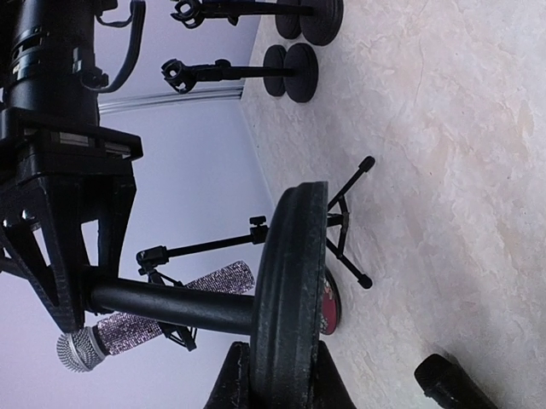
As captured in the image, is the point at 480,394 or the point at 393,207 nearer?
the point at 480,394

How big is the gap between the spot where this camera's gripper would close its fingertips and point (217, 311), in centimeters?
3.1

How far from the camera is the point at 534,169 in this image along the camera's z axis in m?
0.179

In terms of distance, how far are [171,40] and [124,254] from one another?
0.573 meters

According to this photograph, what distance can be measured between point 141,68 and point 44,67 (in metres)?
0.765

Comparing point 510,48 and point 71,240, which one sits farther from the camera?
point 510,48

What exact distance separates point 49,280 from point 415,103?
353 mm

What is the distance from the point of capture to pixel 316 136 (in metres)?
0.513

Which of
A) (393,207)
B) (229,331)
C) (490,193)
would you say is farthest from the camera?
(393,207)

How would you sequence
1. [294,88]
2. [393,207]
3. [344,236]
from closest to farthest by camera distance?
[393,207], [344,236], [294,88]

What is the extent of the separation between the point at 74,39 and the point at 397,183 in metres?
0.349

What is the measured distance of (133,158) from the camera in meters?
0.179

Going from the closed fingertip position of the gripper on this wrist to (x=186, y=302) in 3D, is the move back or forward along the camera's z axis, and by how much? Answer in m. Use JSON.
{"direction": "forward", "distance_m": 0.022}

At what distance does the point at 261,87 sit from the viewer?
2.355ft

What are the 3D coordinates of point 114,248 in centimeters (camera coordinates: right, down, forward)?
(-8.8, 2.4, 14.9)

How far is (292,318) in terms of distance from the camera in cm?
6.7

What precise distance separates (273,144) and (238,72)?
258mm

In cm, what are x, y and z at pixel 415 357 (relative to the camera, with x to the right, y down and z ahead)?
(19.3, 20.8, 34.3)

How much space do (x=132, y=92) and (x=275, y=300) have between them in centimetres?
94.7

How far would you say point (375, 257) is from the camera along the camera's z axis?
0.408 m

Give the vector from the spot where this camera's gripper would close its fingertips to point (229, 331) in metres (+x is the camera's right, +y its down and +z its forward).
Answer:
(-0.019, 0.000, 0.018)

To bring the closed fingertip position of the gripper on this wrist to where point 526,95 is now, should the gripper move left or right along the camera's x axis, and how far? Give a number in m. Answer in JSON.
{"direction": "right", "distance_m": 0.202}

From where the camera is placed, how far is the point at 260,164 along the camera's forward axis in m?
0.816

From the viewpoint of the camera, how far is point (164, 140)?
0.820 metres

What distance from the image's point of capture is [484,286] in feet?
0.790

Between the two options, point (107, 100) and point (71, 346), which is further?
point (107, 100)

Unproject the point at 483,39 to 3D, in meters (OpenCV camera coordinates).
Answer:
(0.185, -0.146, 0.193)
